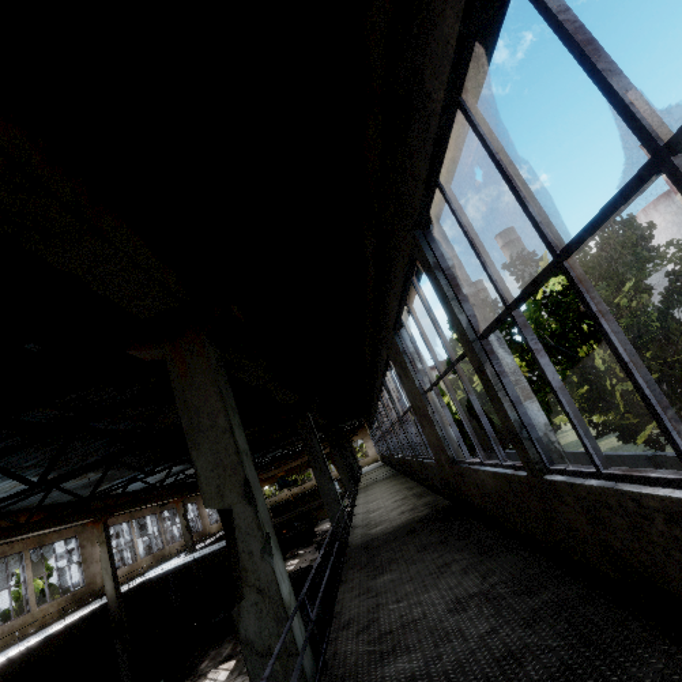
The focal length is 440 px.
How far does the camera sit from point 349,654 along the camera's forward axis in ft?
15.1

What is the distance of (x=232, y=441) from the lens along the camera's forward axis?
450 centimetres

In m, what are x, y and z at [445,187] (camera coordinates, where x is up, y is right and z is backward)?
(1.33, 0.90, -3.62)

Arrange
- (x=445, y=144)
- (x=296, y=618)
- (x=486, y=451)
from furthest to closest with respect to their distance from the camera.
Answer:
(x=486, y=451)
(x=296, y=618)
(x=445, y=144)

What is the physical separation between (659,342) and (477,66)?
15.6m

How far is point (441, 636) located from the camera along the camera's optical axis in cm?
414

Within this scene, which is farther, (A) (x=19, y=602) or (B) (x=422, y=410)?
(A) (x=19, y=602)

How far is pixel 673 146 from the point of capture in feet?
4.98

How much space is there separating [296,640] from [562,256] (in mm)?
3885

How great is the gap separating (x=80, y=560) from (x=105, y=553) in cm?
408

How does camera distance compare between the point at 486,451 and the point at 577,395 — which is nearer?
the point at 577,395

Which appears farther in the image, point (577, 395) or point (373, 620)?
point (577, 395)

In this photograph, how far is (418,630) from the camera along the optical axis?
14.6 ft

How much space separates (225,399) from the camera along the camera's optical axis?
4690 mm

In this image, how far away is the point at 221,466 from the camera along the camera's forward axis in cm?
445

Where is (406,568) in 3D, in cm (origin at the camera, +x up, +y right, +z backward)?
(-324, 94, -663)

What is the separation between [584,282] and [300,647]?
12.8ft

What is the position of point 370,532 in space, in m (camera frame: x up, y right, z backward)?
(-4.39, 0.70, -10.57)

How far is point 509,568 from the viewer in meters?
5.01

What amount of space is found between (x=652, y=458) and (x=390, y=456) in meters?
19.5

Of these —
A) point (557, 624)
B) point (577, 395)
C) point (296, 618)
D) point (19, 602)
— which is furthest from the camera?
point (19, 602)

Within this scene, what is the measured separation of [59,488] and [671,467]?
22.2 metres

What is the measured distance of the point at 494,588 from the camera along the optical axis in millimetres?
4654
